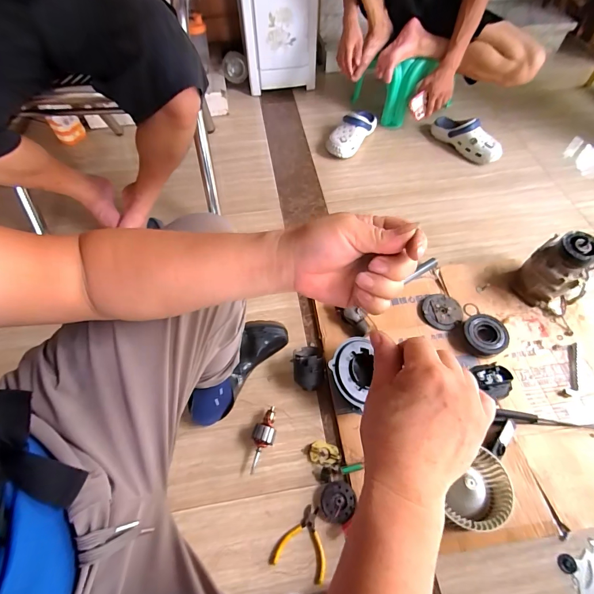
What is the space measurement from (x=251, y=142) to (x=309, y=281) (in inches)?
48.44

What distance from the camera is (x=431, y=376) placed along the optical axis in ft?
0.76

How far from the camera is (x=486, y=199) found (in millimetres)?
1160

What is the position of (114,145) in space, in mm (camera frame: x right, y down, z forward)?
(-725, -603, 1345)

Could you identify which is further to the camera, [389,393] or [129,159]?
[129,159]

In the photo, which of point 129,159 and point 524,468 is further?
point 129,159

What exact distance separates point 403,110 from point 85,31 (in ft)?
3.75

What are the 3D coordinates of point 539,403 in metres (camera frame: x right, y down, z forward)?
(0.547, 0.240, 0.764)

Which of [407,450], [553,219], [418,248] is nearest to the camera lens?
[407,450]

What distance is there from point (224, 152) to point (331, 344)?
92.3 cm

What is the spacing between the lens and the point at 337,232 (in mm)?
283

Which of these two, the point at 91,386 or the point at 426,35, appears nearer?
the point at 91,386

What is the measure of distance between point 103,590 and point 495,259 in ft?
3.62

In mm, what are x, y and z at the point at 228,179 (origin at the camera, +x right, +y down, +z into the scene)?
(-259, -442, 1275)

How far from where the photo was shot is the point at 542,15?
5.737 ft

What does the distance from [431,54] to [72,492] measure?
5.166 ft

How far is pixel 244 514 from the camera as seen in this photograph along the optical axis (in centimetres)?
67.9

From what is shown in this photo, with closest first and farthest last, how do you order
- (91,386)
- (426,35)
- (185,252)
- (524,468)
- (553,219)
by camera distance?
(185,252), (91,386), (524,468), (553,219), (426,35)

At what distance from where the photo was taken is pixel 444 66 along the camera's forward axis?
121.5cm

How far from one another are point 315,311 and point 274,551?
1.728 ft

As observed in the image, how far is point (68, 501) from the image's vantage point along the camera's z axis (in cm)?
31.3

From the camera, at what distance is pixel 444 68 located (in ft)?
4.00

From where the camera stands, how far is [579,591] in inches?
23.59
